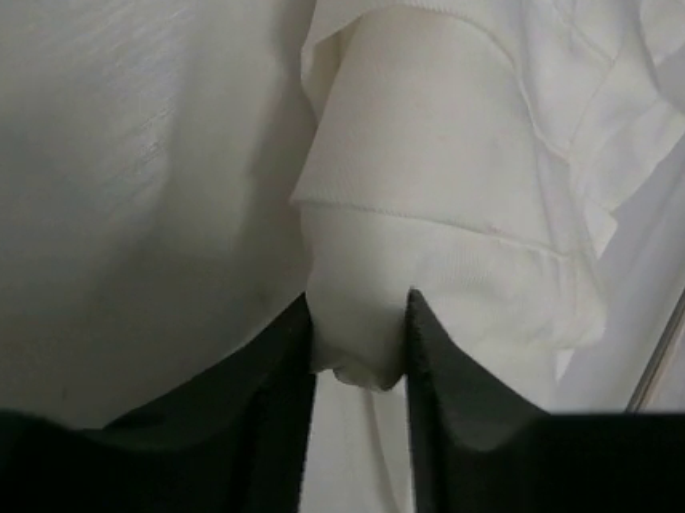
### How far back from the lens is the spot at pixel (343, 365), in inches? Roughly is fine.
I'd say 5 inches.

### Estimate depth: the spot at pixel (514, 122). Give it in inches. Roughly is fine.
It's 6 inches away.

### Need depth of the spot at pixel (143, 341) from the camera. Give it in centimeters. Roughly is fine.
Its depth is about 13 centimeters.

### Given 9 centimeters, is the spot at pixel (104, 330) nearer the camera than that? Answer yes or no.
no

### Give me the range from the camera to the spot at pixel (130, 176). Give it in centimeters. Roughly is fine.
The camera is 12 centimeters from the spot at pixel (130, 176).

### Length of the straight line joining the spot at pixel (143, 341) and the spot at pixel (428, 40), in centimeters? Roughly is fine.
9 centimeters

